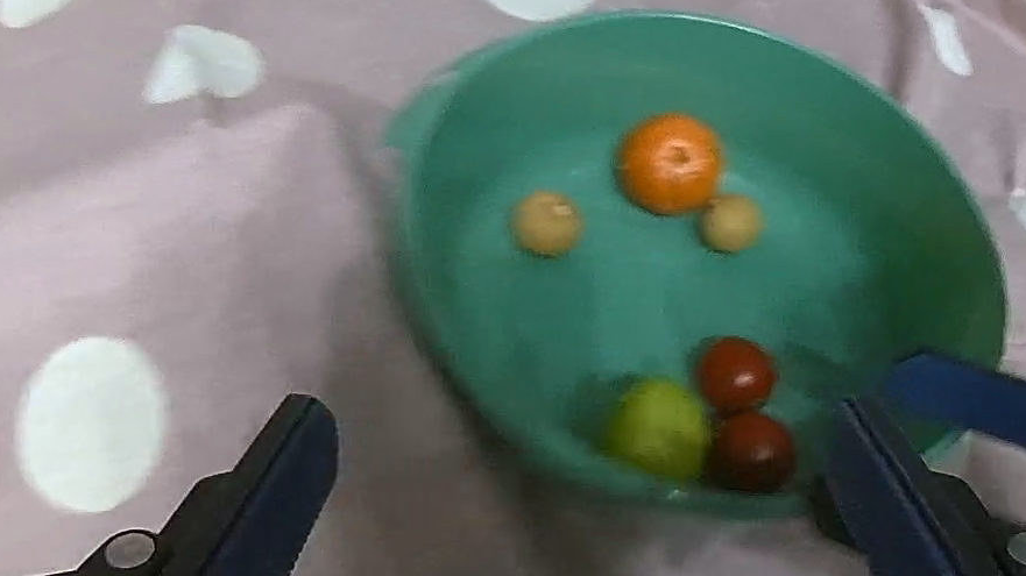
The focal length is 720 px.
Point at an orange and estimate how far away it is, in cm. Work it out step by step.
Pixel: (671, 165)
Edges: (617, 165), (723, 165)
Size in the image = 723 - 617 = 106 px
True size ≈ 4.5 cm
Distance from the camera = focal length · true size / size in the image = 720 · 4.5 / 106 = 30.6 cm
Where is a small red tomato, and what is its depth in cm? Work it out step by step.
Pixel: (736, 376)
Edges: (710, 343), (760, 405)
Size in the image = √((760 - 710)² + (405 - 343)²) = 80 px
True size ≈ 2.9 cm
Distance from the camera = focal length · true size / size in the image = 720 · 2.9 / 80 = 26.1 cm
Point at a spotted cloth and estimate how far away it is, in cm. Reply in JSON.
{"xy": [43, 34], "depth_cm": 33.2}
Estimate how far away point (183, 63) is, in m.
0.308
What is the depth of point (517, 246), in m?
0.289
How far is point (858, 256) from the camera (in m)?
0.300
